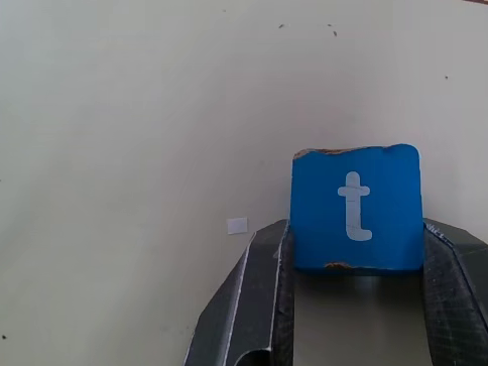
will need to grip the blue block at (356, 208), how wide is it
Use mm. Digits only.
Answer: 32
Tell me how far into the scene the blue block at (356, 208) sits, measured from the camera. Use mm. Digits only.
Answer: 98
